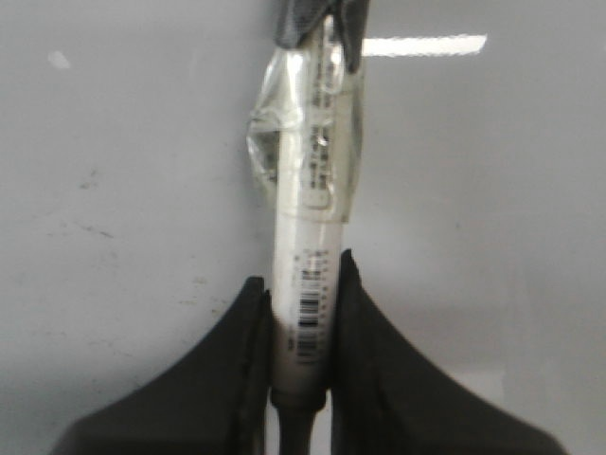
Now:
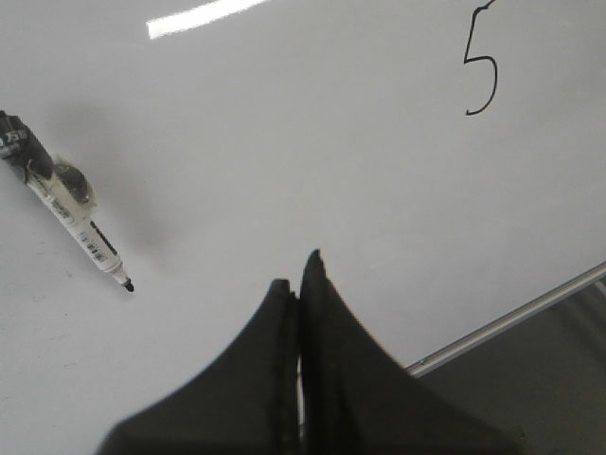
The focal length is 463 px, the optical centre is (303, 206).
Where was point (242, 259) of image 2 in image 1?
out of view
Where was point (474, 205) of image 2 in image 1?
out of view
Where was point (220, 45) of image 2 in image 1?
out of view
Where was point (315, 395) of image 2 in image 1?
on the gripper
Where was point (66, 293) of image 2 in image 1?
hidden
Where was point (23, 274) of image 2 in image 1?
[149, 337]
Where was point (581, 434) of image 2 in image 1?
out of view
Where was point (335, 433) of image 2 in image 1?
on the gripper
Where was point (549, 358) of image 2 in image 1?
out of view
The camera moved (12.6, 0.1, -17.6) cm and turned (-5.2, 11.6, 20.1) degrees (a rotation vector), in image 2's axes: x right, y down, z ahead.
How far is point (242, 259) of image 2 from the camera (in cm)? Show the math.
Same point in image 1: out of view, so can't triangulate
Depth ≈ 35.9 cm
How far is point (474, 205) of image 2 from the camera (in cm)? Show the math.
Same point in image 1: out of view, so can't triangulate
Depth ≈ 42.0 cm
